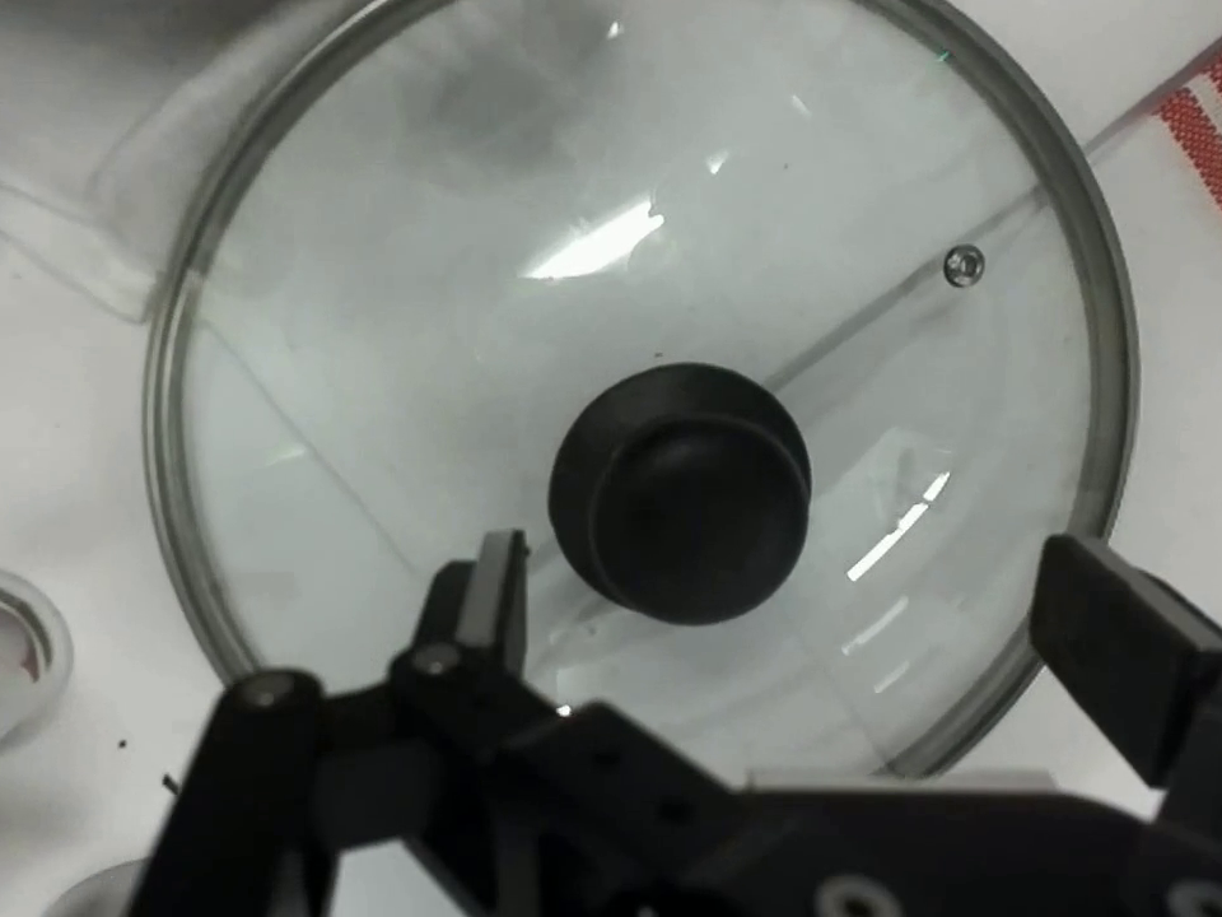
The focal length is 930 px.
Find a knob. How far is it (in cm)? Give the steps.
Position in the image: (699, 518)
Opposite edges: (645, 615), (720, 367)
Size in the image = sqrt((720 - 645)^2 + (615 - 367)^2) = 259 px
Physical size ≈ 5.6 cm
Depth = focal length * physical size / size in the image = 930 * 5.6 / 259 = 20.1 cm
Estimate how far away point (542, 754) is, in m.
0.091
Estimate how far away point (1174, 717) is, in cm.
12.6
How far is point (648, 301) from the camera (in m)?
0.236
